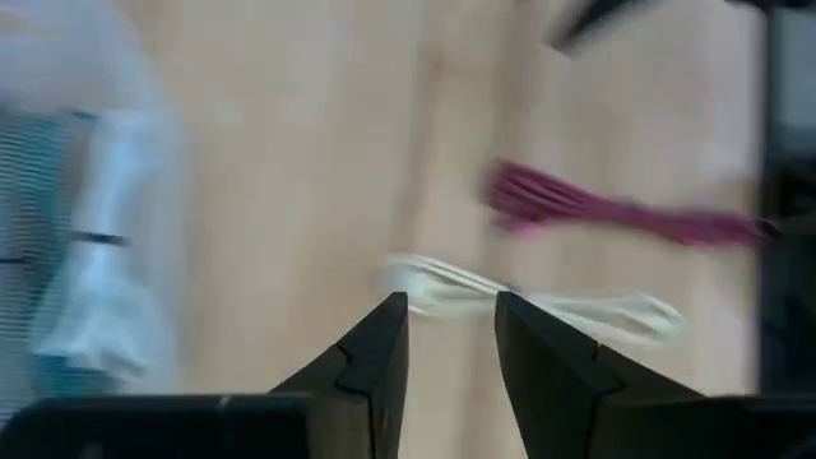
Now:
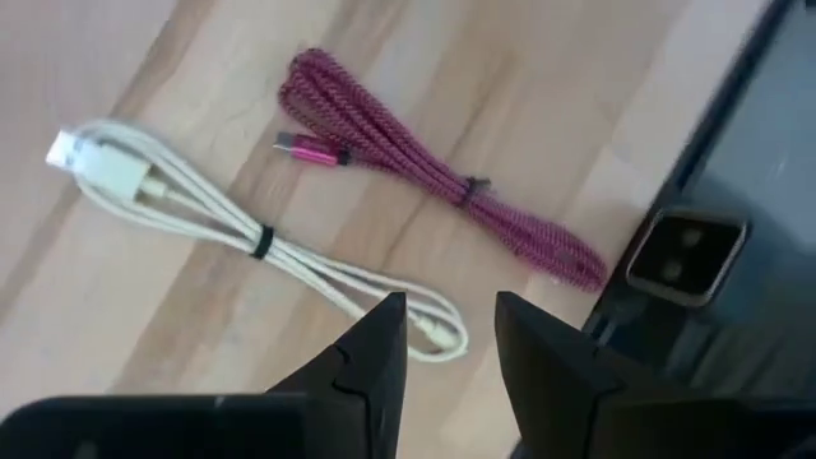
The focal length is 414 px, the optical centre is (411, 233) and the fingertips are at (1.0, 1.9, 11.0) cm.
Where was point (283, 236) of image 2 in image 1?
[520, 289]
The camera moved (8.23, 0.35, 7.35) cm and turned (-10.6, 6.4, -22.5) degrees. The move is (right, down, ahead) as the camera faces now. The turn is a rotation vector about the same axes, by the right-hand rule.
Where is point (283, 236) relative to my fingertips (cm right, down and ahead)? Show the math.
Same point in image 1: (520, 289)
Lens distortion: small
Corrected for the turn = (520, 289) rotated by (10.6, -6.4, 22.5) degrees = (458, 241)
Shift in x = 458 − 283 = 175 px
Pixels from centre = 458 − 411 = 47 px
Depth = (focal length × move right − pixels from centre × move ahead) / shift = (414 × 8.23 − 47 × 7.35) / 175 = (3407.22 − 345.45) / 175 = 3061.77 / 175 = 17.5 cm
Right of the camera = (x − centre x) × depth / focal length = (283 − 411) × 17.5 / 414 = -5.4 cm
Down from the camera = (y − centre y) × depth / focal length = (236 − 233) × 17.5 / 414 = 0.1 cm
Offset = (right, down, depth) − fingertips = (-5.4, 0.1, 17.5) − (1.0, 1.9, 11.0) = (-6.4, -1.8, 6.5) cm
Is that point where the fingertips would close? no
